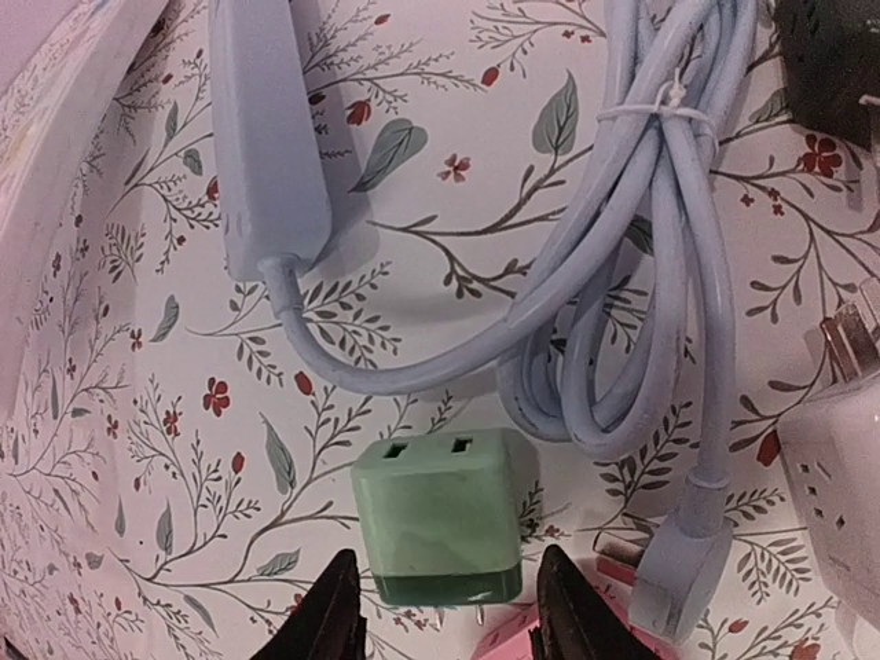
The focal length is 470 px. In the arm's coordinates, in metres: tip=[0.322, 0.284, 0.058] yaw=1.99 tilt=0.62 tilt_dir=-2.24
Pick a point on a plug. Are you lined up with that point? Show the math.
Plug: pixel (435, 501)
Going straight down, the gripper lands at: (464, 549)
Offset right in the picture ≈ -0.006 m
Offset up in the picture ≈ 0.014 m
Picture right, in the arm's axes = (cos(yaw), sin(yaw)) = (cos(1.99), sin(1.99)) = (-0.407, 0.913)
Picture up, in the arm's axes = (-sin(yaw), cos(yaw)) = (-0.913, -0.407)
Move = offset right * picture right + offset up * picture up = -0.006 * (-0.407, 0.913) + 0.014 * (-0.913, -0.407) = (-0.010, -0.011) m
Target = tip + move = (0.322, 0.284) + (-0.010, -0.011) = (0.312, 0.273) m
Distance to move = sqrt((-0.010)^2 + (-0.011)^2) = 0.015 m
Lined up (within 0.02 m)? 0.015 < 0.02, so yes
